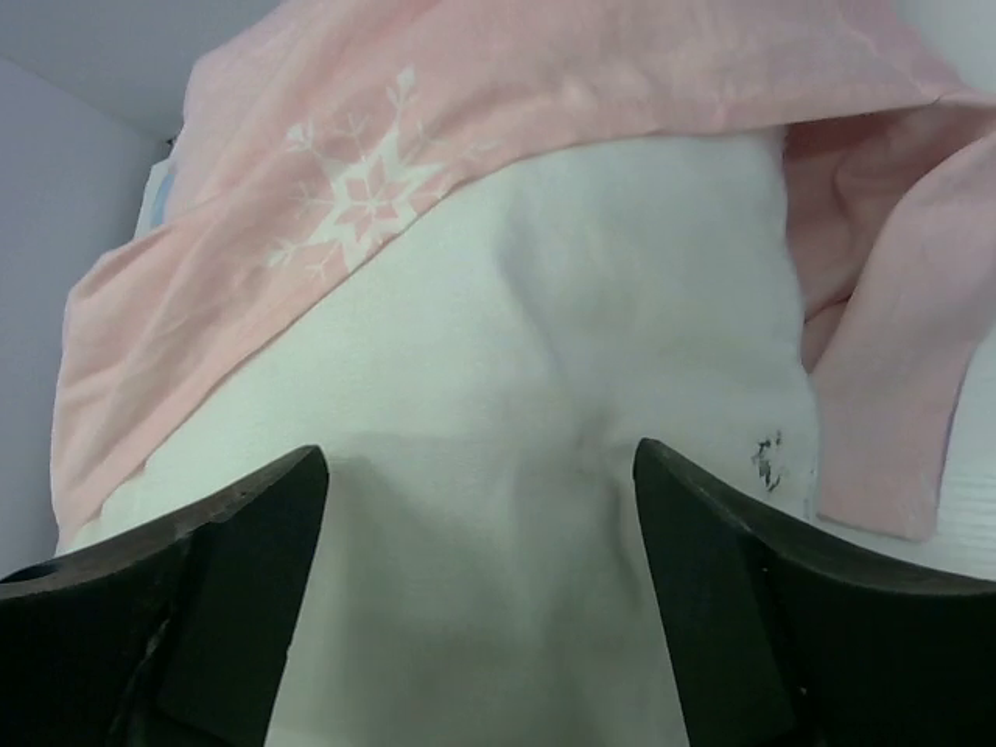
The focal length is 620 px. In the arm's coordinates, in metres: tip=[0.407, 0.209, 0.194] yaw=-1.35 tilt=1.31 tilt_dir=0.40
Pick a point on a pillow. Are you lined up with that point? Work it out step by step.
Pillow: at (545, 389)
Where the gripper would land if lowered straight down: (479, 457)
Gap right in the picture ≈ 0.015 m
Gap up in the picture ≈ 0.016 m
Picture right, in the arm's axes = (cos(yaw), sin(yaw)) = (cos(-1.35), sin(-1.35)) = (0.219, -0.976)
Picture up, in the arm's axes = (-sin(yaw), cos(yaw)) = (0.976, 0.219)
Move = gap right · picture right + gap up · picture up = 0.015 · (0.219, -0.976) + 0.016 · (0.976, 0.219) = (0.019, -0.011) m
Target = tip + move = (0.407, 0.209) + (0.019, -0.011) = (0.426, 0.198) m
Length of the move = √(0.019² + (-0.011)²) = 0.022 m
Lined up (within 0.02 m)? 0.022 ≥ 0.02, so no
